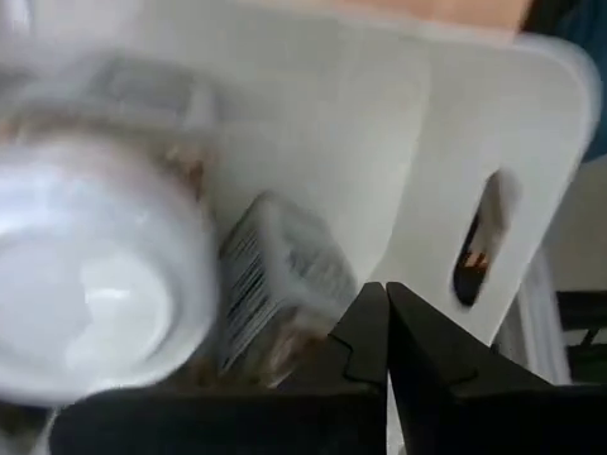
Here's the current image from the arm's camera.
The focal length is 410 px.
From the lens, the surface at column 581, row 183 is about 120.7 cm away.
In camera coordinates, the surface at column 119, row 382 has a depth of 7.7 cm.
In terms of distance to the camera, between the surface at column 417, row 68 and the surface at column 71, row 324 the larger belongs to the surface at column 417, row 68.
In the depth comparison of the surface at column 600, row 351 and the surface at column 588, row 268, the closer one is the surface at column 600, row 351.
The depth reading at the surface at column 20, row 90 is 14.8 cm.
